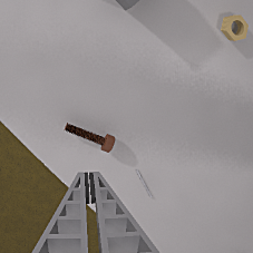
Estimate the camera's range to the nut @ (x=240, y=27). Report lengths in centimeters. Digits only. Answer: 26.0
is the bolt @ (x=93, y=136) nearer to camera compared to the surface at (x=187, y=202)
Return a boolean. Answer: True
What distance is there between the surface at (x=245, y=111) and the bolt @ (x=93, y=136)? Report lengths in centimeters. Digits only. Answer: 18.6
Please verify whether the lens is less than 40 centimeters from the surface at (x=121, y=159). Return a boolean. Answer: True
